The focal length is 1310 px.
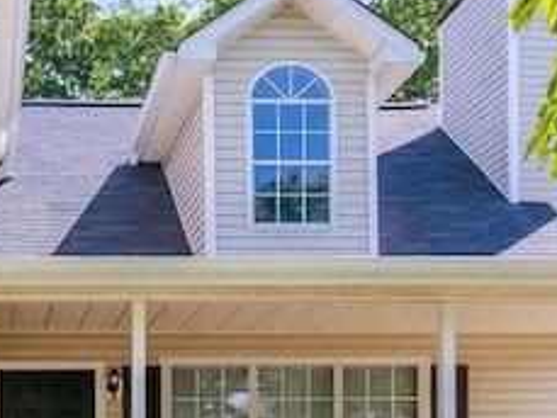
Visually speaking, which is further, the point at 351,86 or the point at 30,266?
the point at 351,86

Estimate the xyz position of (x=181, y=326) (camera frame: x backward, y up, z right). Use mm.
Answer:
(-12105, -1085, -895)

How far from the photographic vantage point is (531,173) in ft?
41.7

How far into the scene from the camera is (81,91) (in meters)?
28.7

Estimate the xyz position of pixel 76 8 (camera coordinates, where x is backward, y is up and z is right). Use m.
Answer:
(-28.47, 4.41, -4.41)

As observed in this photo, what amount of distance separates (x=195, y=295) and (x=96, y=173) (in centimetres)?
304

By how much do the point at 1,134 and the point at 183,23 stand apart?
1662cm

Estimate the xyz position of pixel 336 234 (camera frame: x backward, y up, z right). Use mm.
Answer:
(-11154, -211, 474)

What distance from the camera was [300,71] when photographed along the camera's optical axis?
11.2m

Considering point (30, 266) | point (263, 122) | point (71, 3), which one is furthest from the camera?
point (71, 3)

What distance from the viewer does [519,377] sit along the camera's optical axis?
13.0 meters

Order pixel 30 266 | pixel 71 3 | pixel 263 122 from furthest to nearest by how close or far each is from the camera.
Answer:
pixel 71 3 > pixel 263 122 > pixel 30 266

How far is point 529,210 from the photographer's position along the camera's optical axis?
12567mm

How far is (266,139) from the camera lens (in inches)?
439

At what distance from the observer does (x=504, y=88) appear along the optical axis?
503 inches

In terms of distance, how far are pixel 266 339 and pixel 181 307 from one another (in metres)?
1.79

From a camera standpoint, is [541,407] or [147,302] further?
[541,407]

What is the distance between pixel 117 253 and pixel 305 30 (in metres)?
2.47

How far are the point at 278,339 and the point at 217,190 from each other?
6.87 feet

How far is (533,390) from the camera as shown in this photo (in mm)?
13067

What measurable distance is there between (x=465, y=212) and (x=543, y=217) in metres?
0.70

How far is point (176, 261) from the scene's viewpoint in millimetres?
9615
